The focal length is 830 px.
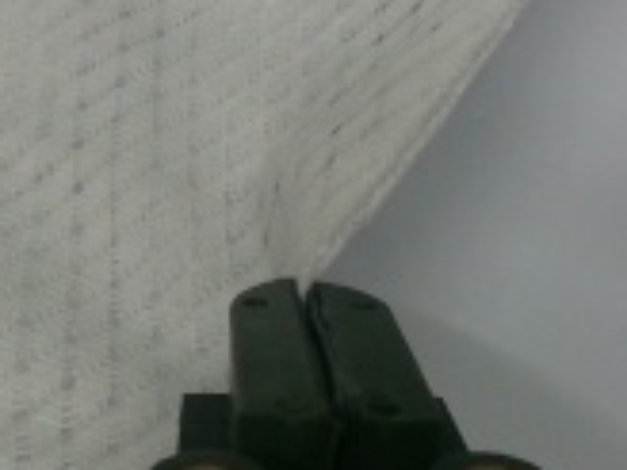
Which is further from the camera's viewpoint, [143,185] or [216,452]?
[143,185]

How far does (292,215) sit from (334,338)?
48 millimetres

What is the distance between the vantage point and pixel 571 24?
0.514 ft

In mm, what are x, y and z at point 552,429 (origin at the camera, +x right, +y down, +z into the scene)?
(37, 31, 133)

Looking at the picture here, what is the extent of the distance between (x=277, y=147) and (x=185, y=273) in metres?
0.028

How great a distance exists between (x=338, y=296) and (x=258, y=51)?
68 mm

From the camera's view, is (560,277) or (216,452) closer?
(216,452)

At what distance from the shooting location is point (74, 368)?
0.139 meters

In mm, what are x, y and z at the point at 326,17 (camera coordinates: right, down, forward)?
(2, -39, 154)

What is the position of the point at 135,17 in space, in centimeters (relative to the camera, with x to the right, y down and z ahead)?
(-3.5, -4.2, 16.4)

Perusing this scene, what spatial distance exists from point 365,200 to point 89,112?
0.062m

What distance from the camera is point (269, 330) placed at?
0.306 feet

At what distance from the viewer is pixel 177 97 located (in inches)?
6.31

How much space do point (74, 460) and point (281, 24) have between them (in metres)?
0.087

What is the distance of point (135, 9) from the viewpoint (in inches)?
6.46

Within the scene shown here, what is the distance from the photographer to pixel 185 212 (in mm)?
152

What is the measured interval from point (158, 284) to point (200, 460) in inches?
2.97

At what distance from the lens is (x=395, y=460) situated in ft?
0.252

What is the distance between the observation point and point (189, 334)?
0.466 ft

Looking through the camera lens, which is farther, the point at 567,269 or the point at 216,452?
the point at 567,269

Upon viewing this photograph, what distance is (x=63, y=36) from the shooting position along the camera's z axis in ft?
0.535
